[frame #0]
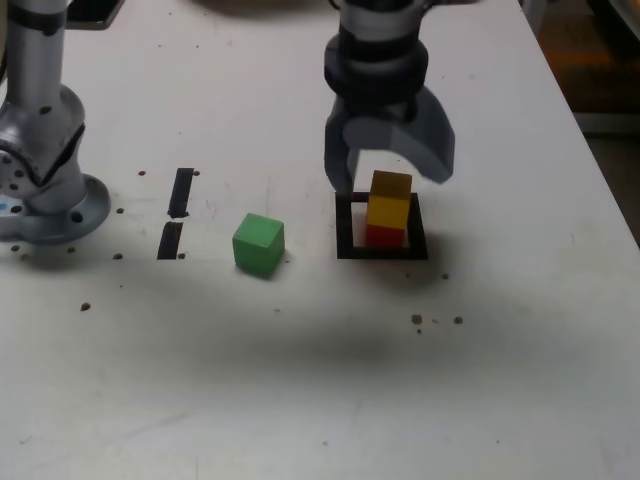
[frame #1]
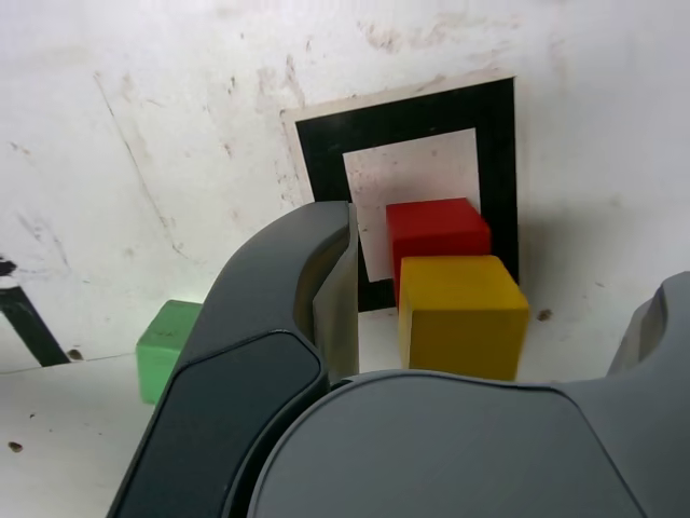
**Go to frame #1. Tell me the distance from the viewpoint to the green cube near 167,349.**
Roughly 20.1 cm

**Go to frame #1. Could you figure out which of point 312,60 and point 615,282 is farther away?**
Point 615,282

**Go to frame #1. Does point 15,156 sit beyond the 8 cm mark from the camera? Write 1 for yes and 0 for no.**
1

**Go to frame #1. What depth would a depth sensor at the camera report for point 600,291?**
Roughly 21.6 cm

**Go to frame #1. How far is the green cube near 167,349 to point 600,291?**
Roughly 21.9 cm

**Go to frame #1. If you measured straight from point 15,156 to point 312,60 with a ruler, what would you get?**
Roughly 14.8 cm

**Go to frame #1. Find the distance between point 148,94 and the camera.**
Roughly 18.1 cm

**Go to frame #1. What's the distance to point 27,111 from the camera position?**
Roughly 18.7 cm

